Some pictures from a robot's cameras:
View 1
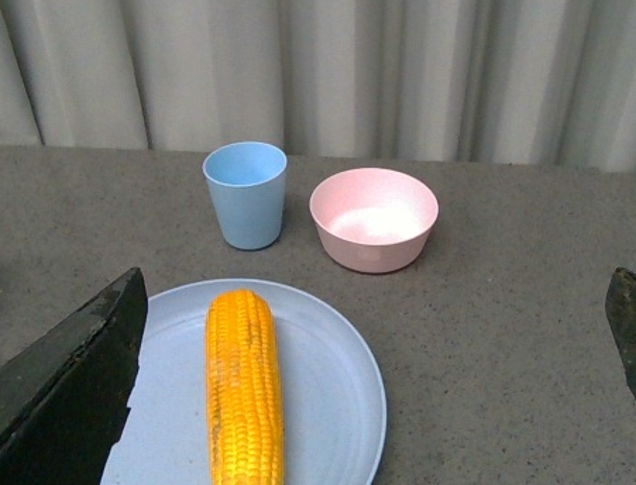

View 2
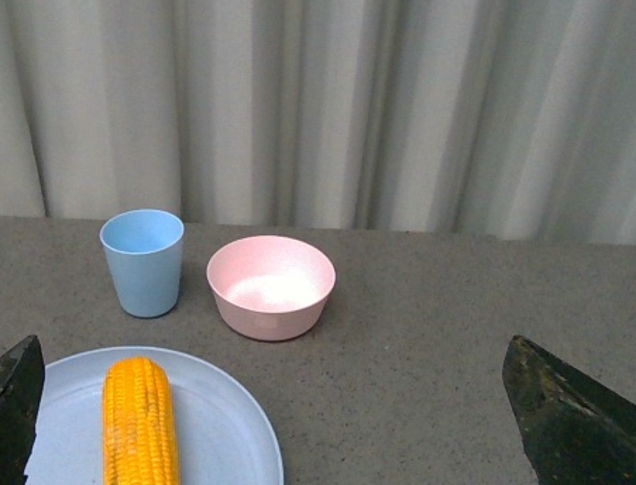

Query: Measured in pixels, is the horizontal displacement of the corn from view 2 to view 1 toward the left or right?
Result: Right.
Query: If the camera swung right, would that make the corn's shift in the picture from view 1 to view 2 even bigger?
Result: Yes.
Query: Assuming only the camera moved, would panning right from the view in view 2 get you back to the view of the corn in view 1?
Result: No.
